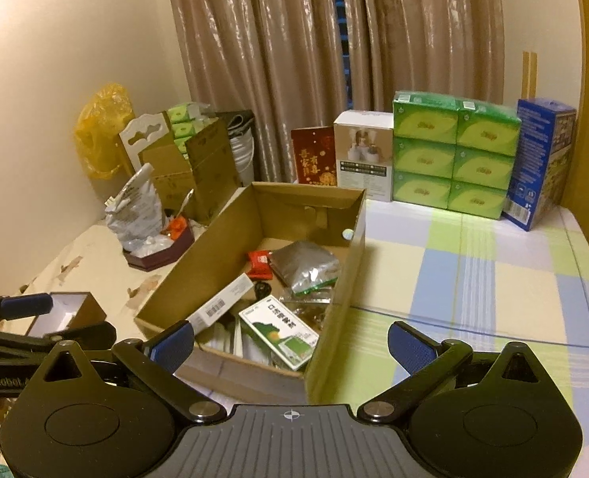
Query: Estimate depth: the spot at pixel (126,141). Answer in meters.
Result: 1.187
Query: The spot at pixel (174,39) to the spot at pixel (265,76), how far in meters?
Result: 0.714
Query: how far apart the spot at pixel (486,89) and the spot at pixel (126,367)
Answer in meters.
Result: 1.671
